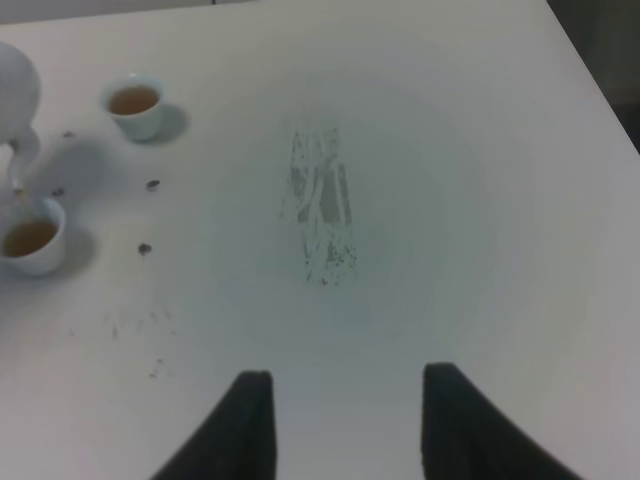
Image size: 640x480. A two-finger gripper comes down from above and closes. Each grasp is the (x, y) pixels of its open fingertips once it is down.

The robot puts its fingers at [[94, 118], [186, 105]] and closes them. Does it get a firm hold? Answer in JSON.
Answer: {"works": true}

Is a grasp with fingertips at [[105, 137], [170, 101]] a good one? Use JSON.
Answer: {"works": true}

